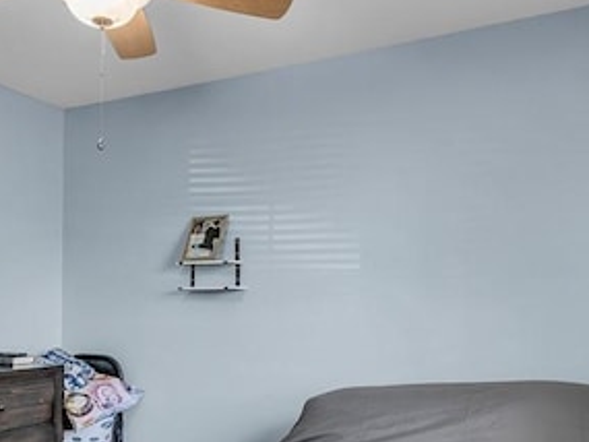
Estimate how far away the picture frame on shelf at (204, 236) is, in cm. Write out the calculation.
Edge pixels: (203, 215), (203, 264)
Actual span ≈ 25.1 cm
Apparent span = 264 − 215 = 49 px
Focal length ≈ 640 px
Depth = focal length × actual span ÷ apparent span = 640 × 25.1 ÷ 49 = 327.8 cm
